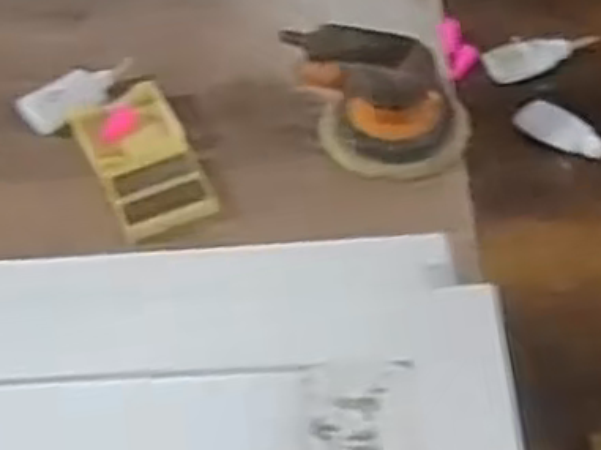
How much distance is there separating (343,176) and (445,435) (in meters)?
0.330

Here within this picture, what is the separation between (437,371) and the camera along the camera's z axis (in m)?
0.605

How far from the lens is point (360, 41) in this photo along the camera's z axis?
0.836 m

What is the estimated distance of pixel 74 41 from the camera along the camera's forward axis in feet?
3.240

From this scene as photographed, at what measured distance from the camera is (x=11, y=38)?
0.993 meters

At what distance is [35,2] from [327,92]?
0.314 meters

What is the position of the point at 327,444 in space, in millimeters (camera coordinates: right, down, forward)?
(14, 114, 583)

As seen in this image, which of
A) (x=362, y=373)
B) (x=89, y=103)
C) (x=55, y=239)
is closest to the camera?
(x=362, y=373)

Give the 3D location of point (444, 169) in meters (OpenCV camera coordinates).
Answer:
(0.115, -0.044, 0.870)

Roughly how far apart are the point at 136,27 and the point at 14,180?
0.190m

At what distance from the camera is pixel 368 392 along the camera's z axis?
601mm

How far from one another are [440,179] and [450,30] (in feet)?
0.596

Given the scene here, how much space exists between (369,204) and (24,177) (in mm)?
286

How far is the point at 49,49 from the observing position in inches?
38.77

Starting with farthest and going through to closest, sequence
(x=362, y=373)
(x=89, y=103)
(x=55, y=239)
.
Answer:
(x=89, y=103) → (x=55, y=239) → (x=362, y=373)

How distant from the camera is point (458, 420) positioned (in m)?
0.585

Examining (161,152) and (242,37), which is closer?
(161,152)

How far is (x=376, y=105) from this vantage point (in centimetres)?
85.4

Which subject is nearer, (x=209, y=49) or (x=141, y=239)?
(x=141, y=239)

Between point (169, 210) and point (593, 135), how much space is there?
13.46 inches

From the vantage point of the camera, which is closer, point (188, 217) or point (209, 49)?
point (188, 217)

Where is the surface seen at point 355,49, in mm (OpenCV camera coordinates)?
(43, -135, 838)

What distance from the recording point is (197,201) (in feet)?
2.844
